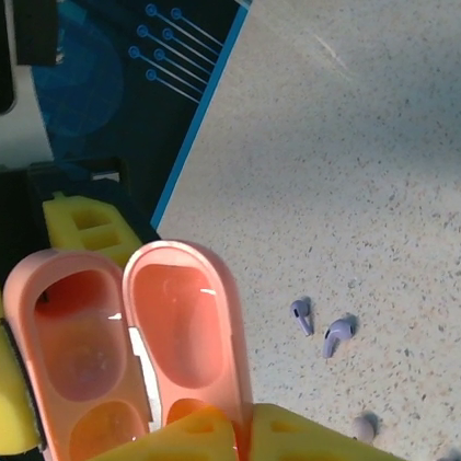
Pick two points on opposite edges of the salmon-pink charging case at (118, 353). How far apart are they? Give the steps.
Real size ≈ 4.1 cm
Endpoints: (28, 371), (243, 330)
Apparent size = √((243 - 28)² + (371 - 330)²) = 219 px
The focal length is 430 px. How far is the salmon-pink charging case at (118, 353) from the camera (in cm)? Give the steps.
Depth = focal length × real size / apparent size = 430 × 4.1 / 219 = 8.1 cm
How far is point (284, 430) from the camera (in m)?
0.079
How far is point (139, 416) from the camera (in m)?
0.094
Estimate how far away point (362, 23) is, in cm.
42.4
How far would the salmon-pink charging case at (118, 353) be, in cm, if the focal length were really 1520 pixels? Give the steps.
Depth = focal length × real size / apparent size = 1520 × 4.1 / 219 = 28.5 cm
